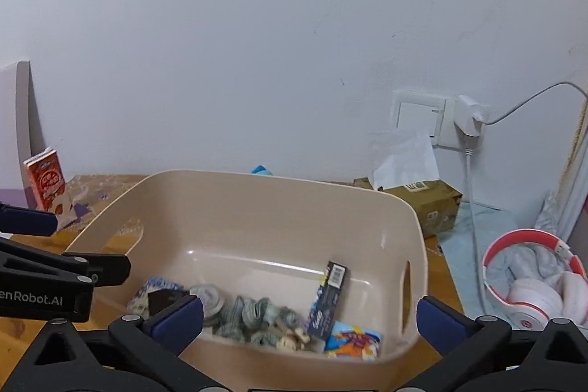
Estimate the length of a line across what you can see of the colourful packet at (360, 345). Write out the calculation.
Real size ≈ 4.8 cm
Edge pixels: (329, 338), (379, 350)
Size in pixels = √((379 − 329)² + (350 − 338)²) = 51 px
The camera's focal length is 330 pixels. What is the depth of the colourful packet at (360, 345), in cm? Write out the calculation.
Distance = focal length × real size ÷ size in pixels = 330 × 4.8 ÷ 51 = 31.1 cm
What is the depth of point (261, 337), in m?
0.28
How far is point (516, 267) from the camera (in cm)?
48.5
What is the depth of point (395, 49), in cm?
47.4
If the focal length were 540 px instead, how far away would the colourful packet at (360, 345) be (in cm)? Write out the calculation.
Distance = focal length × real size ÷ size in pixels = 540 × 4.8 ÷ 51 = 50.8 cm
